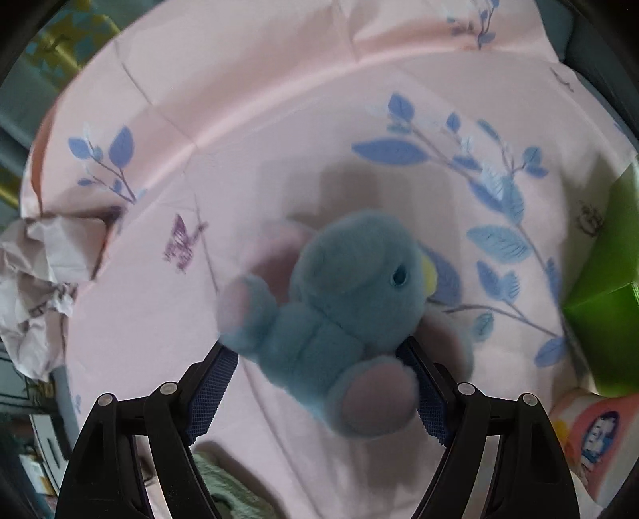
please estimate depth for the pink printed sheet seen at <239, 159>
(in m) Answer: About 0.208 m
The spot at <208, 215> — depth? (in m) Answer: About 0.196 m
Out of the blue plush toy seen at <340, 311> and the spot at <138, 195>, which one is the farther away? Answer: The spot at <138, 195>
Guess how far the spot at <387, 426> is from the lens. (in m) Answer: About 0.075 m
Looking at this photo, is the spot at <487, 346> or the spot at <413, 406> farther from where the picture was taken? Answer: The spot at <487, 346>
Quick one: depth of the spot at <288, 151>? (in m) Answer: About 0.194 m
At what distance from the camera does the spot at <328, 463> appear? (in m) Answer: About 0.121 m
